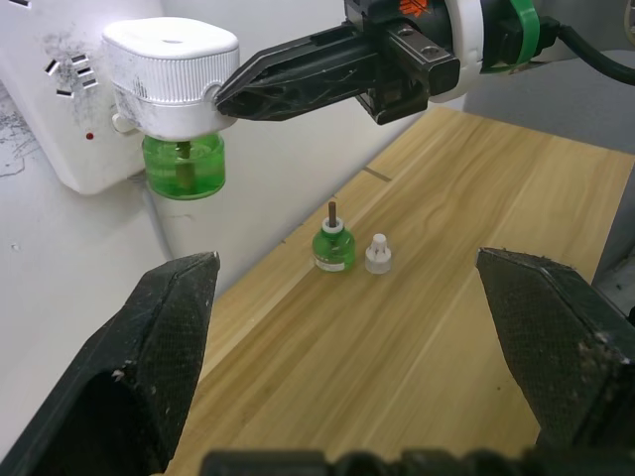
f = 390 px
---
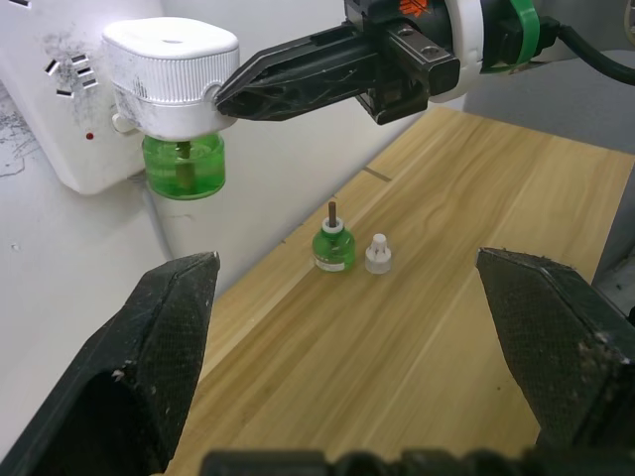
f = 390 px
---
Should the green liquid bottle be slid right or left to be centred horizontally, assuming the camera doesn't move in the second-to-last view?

Right.

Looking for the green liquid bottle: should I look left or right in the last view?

Left.

